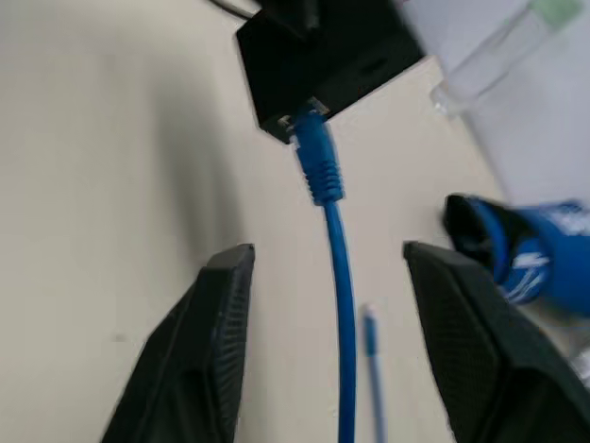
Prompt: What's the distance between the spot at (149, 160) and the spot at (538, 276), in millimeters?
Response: Approx. 427 millimeters

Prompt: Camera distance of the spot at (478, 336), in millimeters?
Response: Approx. 64 millimeters

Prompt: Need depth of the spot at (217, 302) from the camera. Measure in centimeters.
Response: Approx. 6.9 centimeters

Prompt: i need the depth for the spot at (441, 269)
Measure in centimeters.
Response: Approx. 7.8 centimeters

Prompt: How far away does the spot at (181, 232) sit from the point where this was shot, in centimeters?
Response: Approx. 25.5 centimeters

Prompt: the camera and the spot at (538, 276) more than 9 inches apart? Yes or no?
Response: Yes

